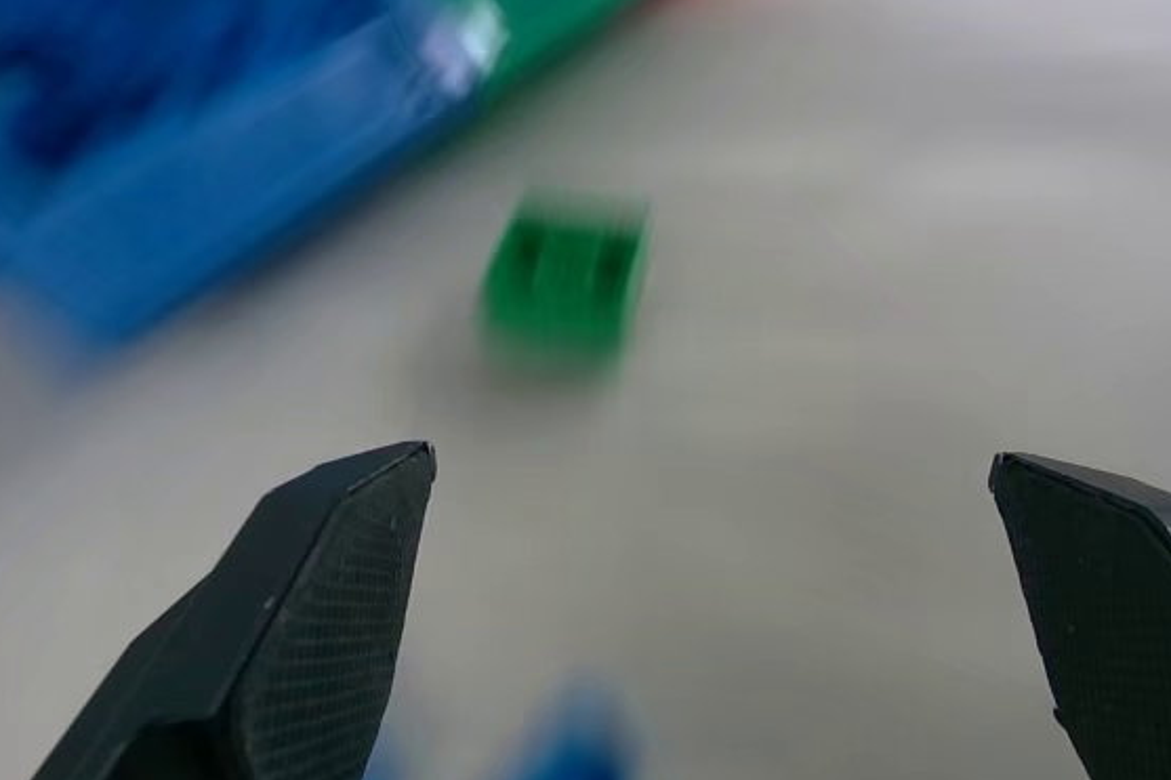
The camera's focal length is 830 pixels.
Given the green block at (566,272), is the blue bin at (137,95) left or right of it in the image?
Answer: left
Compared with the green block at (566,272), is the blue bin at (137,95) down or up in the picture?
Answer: up
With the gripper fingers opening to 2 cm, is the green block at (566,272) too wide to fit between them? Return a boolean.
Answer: true
